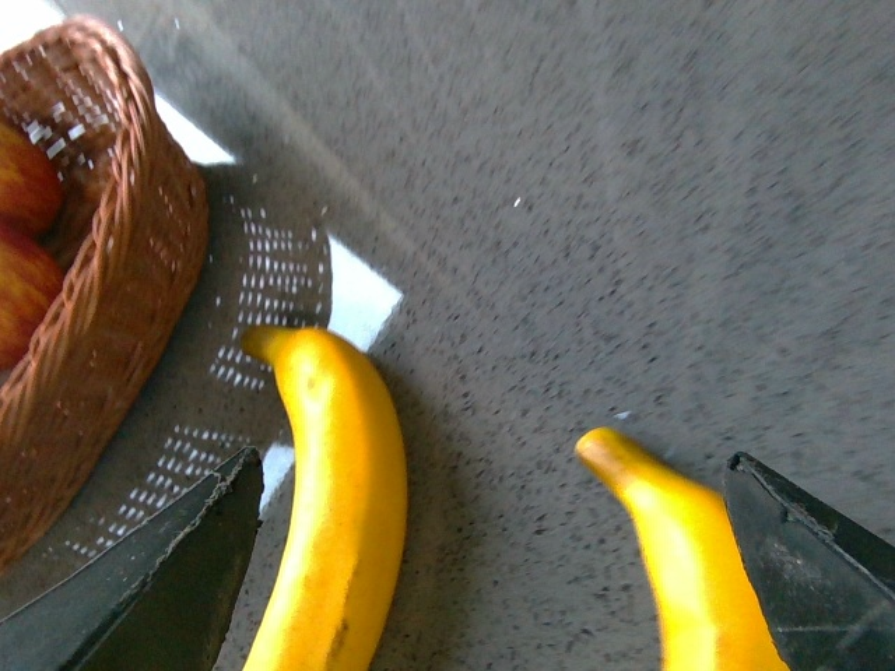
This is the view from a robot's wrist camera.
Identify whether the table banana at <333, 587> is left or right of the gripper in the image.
left
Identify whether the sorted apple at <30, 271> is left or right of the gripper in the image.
left
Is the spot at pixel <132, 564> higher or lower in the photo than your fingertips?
lower
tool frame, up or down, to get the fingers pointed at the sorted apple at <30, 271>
down
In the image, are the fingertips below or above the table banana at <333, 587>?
above
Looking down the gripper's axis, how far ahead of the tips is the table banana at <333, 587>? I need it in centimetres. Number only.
4.1
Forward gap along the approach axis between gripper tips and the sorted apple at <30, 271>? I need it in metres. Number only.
0.170
